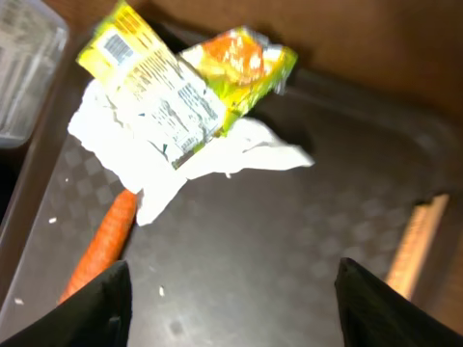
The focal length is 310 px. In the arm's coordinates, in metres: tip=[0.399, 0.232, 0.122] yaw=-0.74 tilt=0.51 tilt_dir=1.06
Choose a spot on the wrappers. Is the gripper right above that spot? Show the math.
Wrappers: at (174, 82)
Where the gripper would land: (262, 232)
Offset right in the picture ≈ -0.056 m
Offset up in the picture ≈ 0.102 m
Picture right, in the arm's axes = (cos(yaw), sin(yaw)) = (cos(-0.74), sin(-0.74)) = (0.738, -0.674)
Picture up, in the arm's axes = (-sin(yaw), cos(yaw)) = (0.674, 0.738)
Move = offset right × picture right + offset up × picture up = -0.056 × (0.738, -0.674) + 0.102 × (0.674, 0.738) = (0.027, 0.113) m
Goal = tip + move = (0.399, 0.232) + (0.027, 0.113) = (0.426, 0.345) m
Length of the move = √(0.027² + 0.113²) = 0.116 m
Lined up (within 0.02 m)? 0.116 ≥ 0.02, so no
